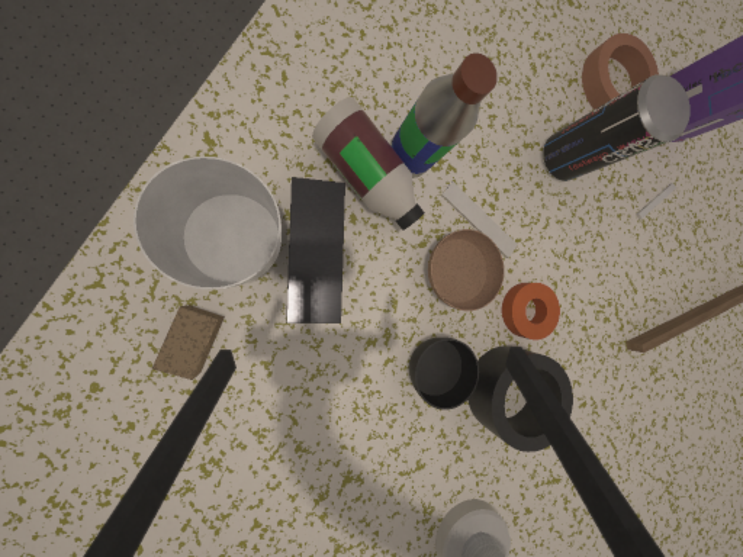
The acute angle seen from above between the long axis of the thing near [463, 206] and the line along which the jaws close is 40°.
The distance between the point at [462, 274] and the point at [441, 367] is 114 mm.
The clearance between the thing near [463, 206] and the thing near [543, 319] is 37 mm.
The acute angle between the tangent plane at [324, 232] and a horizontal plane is 0°.
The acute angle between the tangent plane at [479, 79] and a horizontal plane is 0°.
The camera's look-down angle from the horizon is 76°.
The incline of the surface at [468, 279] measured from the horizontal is 0°.
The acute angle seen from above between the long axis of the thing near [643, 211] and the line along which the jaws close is 35°.
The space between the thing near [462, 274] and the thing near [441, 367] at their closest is 33 mm.
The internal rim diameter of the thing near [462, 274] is 91 mm.
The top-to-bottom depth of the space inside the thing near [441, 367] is 27 mm.
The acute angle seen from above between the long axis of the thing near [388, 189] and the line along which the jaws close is 50°.
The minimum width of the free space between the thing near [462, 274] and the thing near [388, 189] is 36 mm.
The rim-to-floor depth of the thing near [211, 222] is 77 mm.
